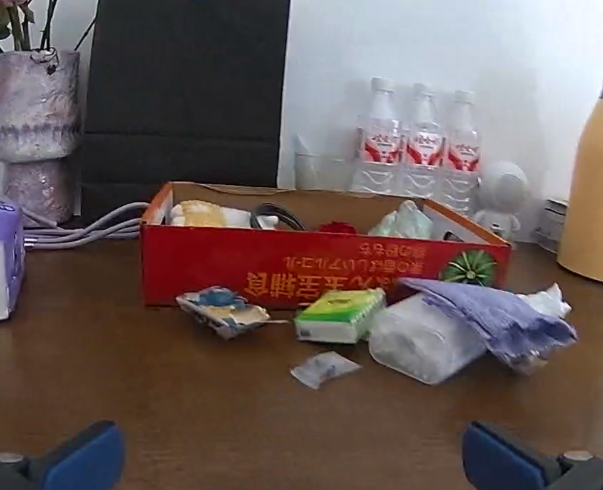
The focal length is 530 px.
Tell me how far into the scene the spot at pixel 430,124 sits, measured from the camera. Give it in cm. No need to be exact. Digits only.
74

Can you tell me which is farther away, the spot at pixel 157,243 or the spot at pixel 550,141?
spot at pixel 550,141

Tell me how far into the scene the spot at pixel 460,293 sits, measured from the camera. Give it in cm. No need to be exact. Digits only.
38

